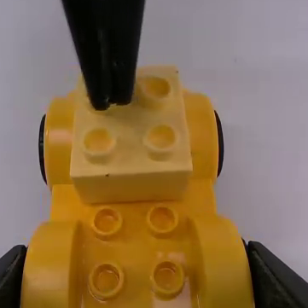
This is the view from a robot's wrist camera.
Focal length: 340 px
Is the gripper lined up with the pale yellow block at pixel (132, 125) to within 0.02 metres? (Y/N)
N.
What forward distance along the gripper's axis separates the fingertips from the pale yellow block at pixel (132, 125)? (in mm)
12 millimetres.
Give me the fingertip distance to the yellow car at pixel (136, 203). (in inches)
0.7 inches.
